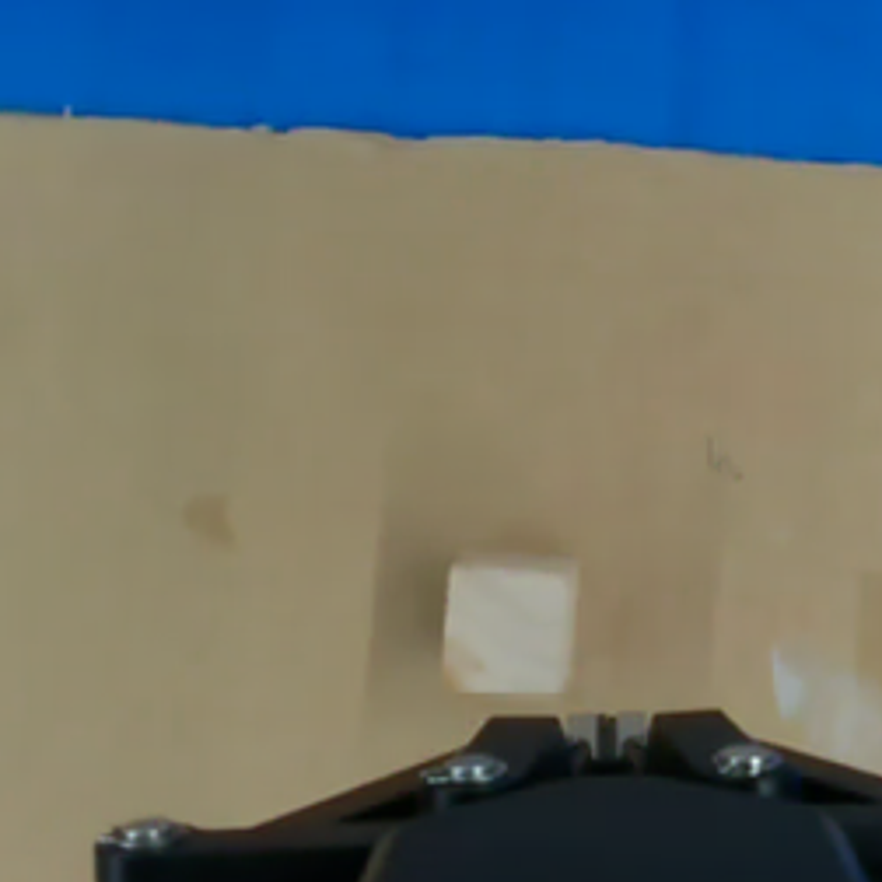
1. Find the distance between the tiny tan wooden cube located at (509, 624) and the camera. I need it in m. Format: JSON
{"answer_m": 0.390}
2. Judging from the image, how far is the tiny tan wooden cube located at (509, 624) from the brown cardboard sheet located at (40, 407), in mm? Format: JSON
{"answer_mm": 145}
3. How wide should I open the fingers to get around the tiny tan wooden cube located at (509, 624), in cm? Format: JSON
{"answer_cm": 3.1}
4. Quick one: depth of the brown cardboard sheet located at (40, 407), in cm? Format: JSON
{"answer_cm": 42.8}
